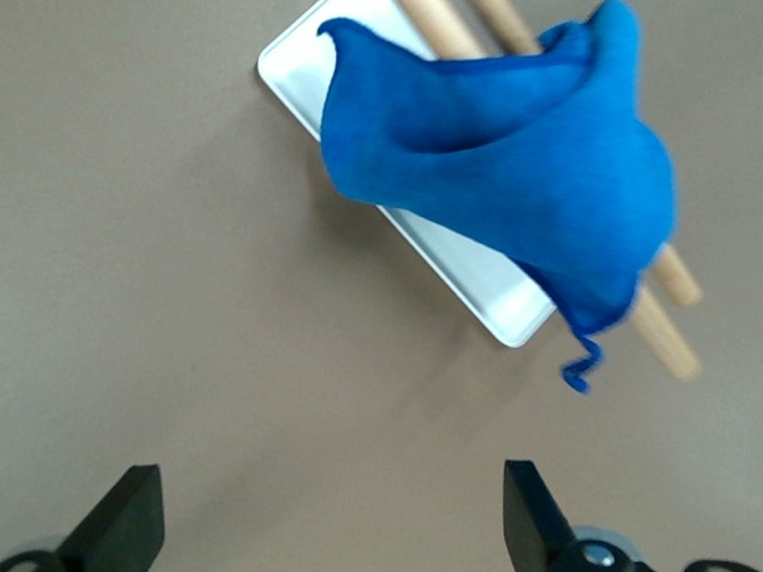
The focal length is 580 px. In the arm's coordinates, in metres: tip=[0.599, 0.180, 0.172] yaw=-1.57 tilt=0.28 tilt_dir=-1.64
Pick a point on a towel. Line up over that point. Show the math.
Towel: at (527, 153)
Where the gripper would land: (268, 333)
Offset right in the picture ≈ 0.085 m
Offset up in the picture ≈ 0.093 m
Picture right, in the arm's axes = (cos(yaw), sin(yaw)) = (cos(-1.57), sin(-1.57)) = (0.001, -1.000)
Picture up, in the arm's axes = (-sin(yaw), cos(yaw)) = (1.000, 0.001)
Move = offset right · picture right + offset up · picture up = 0.085 · (0.001, -1.000) + 0.093 · (1.000, 0.001) = (0.093, -0.085) m
Goal = tip + move = (0.599, 0.180) + (0.093, -0.085) = (0.692, 0.095) m
Distance to move = √(0.093² + (-0.085)²) = 0.126 m
Lined up already (within 0.02 m)? 0.126 ≥ 0.02, so no
